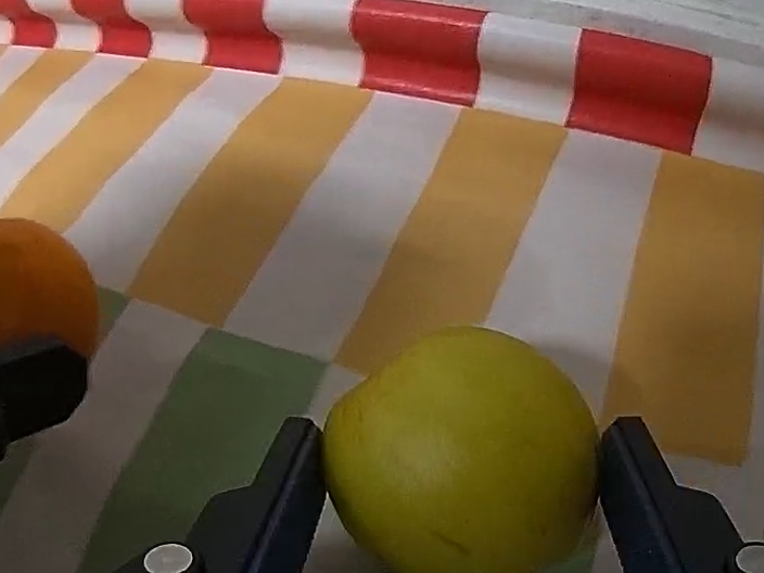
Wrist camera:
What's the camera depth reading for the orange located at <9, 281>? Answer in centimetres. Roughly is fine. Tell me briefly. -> Roughly 11 centimeters from the viewpoint.
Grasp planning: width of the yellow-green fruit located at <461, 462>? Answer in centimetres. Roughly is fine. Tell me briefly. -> I'd estimate 5 centimeters.
